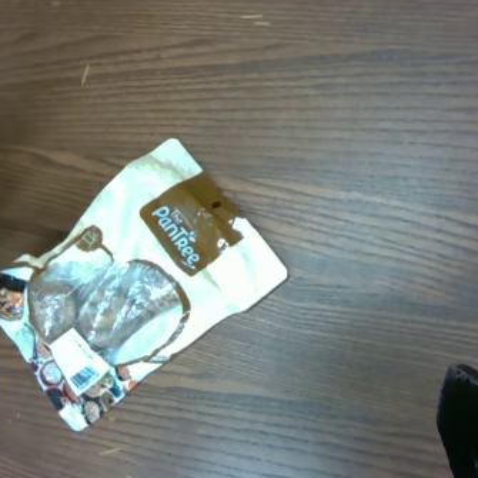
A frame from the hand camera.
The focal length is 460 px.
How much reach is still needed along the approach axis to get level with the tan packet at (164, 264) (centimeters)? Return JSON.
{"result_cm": 25.0}
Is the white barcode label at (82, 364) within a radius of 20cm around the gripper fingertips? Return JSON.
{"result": false}
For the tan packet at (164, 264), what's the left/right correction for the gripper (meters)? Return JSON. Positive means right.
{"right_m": -0.040}
